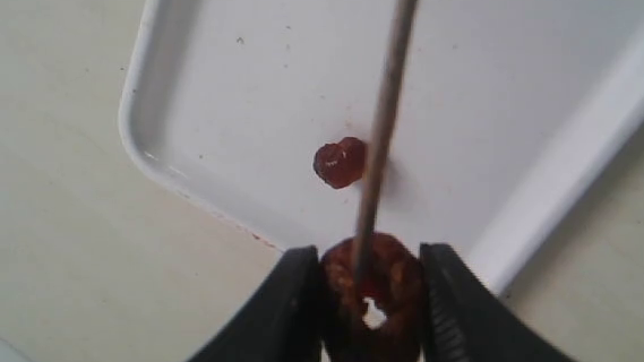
**Question:** In a 1x2 grid whose cells are indexed by increasing x, which cell contains the tray seen at (569,5), column 0 or column 1?
a: column 0 b: column 1
**Answer:** b

**Question:** Would a gripper starting at the right edge of the image have more or less risk of hitting the tray seen at (569,5) than one at the left edge?
a: more b: less
**Answer:** a

